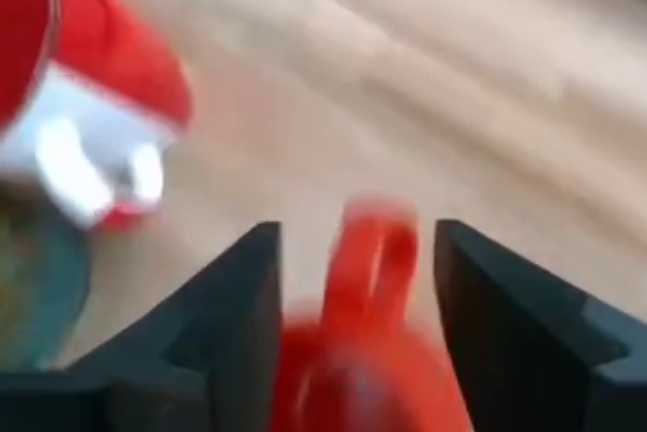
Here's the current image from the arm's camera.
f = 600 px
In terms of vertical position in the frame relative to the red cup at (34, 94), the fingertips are further down.
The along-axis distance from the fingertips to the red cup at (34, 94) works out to 8.7 cm.
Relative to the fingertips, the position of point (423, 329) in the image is lower.
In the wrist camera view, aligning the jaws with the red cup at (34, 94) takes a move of 9.8 cm to the left and 0.3 cm up.
